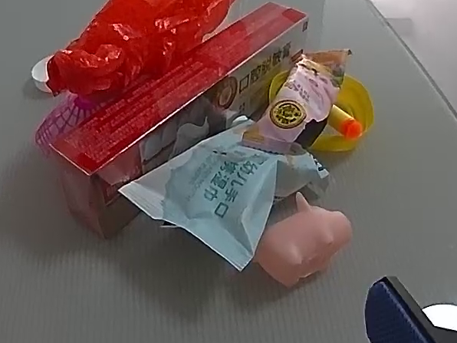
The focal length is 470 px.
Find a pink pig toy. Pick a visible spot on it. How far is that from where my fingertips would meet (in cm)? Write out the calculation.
Where the fingertips would meet: at (178, 270), depth ≈ 13.1 cm
Pink pig toy: at (305, 240), depth ≈ 22.4 cm
Forward = object depth − fingertip depth = 22.4 − 13.1 = 9.3 cm
Right of the fingertips ≈ 6.3 cm
Down from the fingertips ≈ 1.1 cm
Total distance = √(forward² + right² + down²) = √(9.3² + 6.3² + 1.1²) = 11.3 cm
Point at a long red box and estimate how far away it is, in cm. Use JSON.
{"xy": [179, 110], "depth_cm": 26.3}
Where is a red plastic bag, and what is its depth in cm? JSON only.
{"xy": [163, 25], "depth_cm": 27.6}
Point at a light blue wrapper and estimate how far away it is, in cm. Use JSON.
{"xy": [225, 198], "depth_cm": 23.6}
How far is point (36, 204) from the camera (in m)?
0.290
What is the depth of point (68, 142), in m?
0.247
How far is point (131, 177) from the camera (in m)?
0.257
